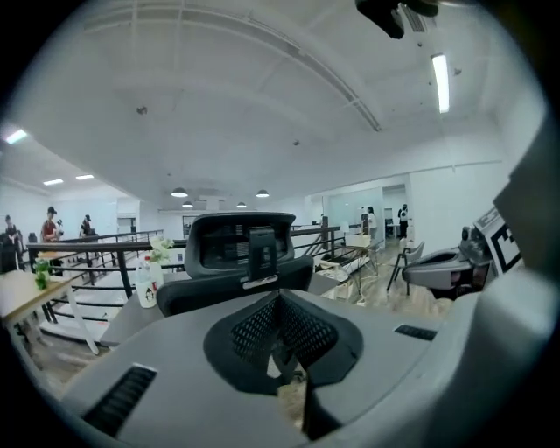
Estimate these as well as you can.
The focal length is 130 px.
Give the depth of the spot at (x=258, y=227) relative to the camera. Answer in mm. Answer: around 286 mm
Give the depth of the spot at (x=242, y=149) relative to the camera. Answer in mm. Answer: around 3346 mm
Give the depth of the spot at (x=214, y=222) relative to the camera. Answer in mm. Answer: around 283 mm
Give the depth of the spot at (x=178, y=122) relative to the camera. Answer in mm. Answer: around 1935 mm
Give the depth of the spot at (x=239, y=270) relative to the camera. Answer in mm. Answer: around 300 mm
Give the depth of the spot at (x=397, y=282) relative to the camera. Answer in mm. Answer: around 1725 mm
